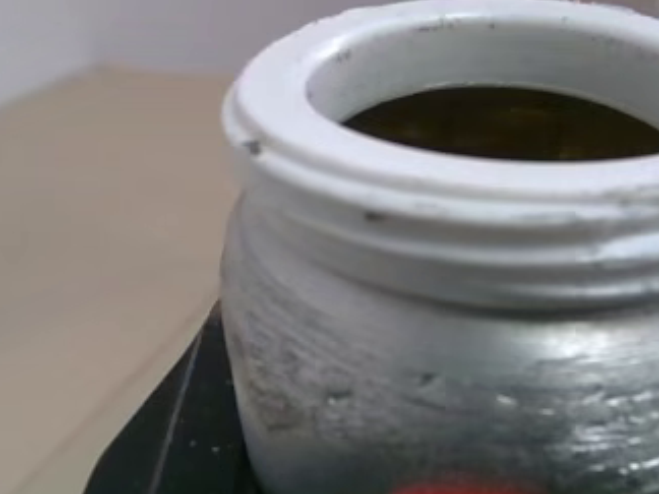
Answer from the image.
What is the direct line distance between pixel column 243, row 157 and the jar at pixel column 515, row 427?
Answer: Approximately 0.026 m.
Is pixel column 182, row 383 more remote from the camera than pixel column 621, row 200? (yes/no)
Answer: Yes.
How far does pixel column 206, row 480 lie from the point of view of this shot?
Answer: The camera is 0.062 m from pixel column 206, row 480.
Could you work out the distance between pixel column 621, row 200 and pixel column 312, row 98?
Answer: The distance is about 0.025 m.
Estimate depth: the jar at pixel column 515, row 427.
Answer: It's 0.053 m away.
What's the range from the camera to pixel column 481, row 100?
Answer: About 0.071 m.
